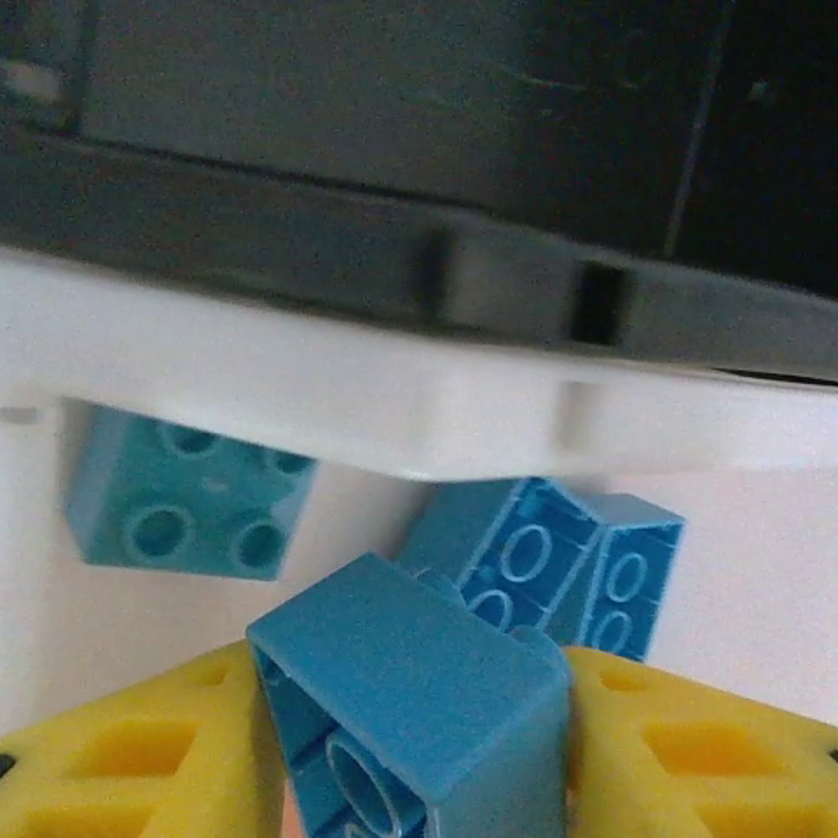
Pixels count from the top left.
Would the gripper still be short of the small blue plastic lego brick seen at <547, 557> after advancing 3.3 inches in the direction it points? no
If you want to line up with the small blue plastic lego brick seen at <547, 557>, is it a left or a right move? right
